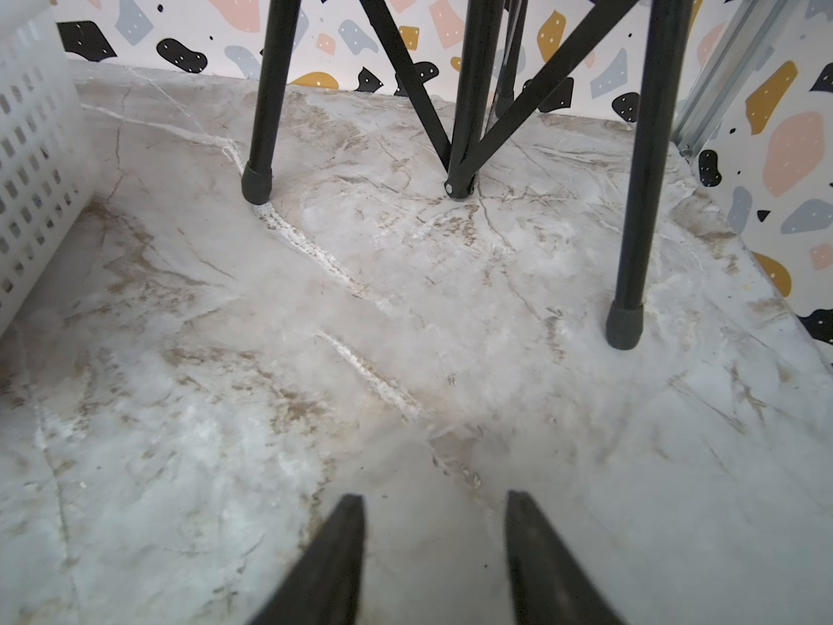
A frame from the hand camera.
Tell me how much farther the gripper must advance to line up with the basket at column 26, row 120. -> 4.7 inches along the approach axis.
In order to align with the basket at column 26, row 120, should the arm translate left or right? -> left
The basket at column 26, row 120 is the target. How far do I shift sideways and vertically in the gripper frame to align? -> It's 7.7 inches to the left and 3.5 inches up in the gripper's frame.
